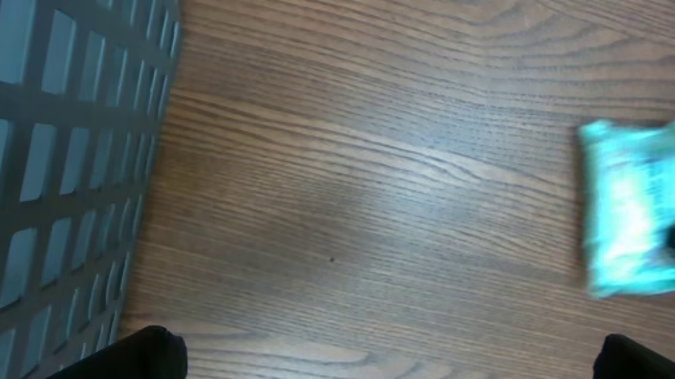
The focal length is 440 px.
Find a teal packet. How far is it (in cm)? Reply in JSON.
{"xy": [647, 164], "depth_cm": 33.0}
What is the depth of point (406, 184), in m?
0.325
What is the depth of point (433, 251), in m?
0.332
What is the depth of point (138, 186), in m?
0.274
